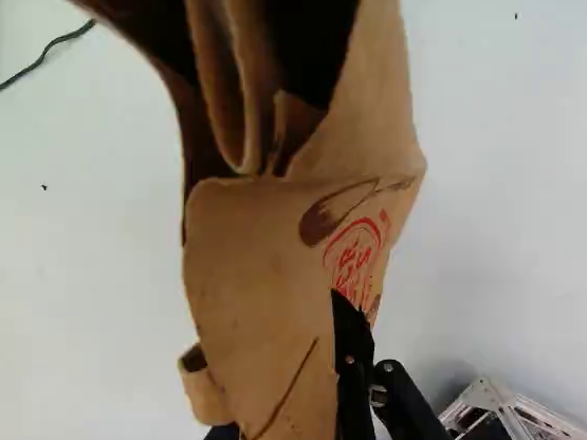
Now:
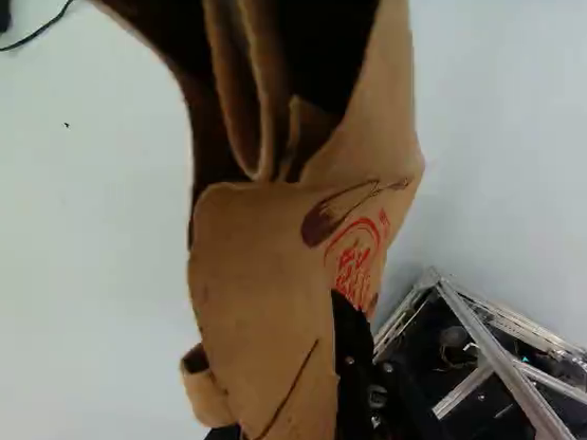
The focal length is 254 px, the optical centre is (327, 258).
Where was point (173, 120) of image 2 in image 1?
[173, 188]
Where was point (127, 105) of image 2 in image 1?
[117, 168]
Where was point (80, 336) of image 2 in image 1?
[56, 412]
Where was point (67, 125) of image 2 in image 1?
[44, 187]
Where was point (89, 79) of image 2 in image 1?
[72, 136]
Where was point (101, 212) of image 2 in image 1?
[81, 284]
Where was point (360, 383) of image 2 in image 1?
on the gripper
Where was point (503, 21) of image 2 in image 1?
out of view
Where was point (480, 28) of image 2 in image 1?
[566, 97]
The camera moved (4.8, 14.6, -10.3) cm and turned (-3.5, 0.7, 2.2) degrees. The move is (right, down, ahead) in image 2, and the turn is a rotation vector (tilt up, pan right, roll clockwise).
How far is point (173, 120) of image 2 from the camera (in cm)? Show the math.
Match in image 1: (173, 188)
Lens distortion: small
Corrected for the turn = (173, 188) rotated by (3.5, -0.7, -2.2) degrees = (163, 177)
Disparity in y = 177 - 120 = 57 px
Pixels from centre = 177 - 258 = -81 px
Depth = (focal length * move down - pixels from centre * move ahead) / disparity = (254 * 14.6 - (-81) * (-10.3)) / 57 = (3708.4 - 834.3) / 57 = 2874.1 / 57 = 50.4 cm
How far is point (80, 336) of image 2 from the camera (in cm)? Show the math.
Match in image 1: (56, 412)
Lens distortion: too large to triangulate
Depth by eye ~ 72.5 cm
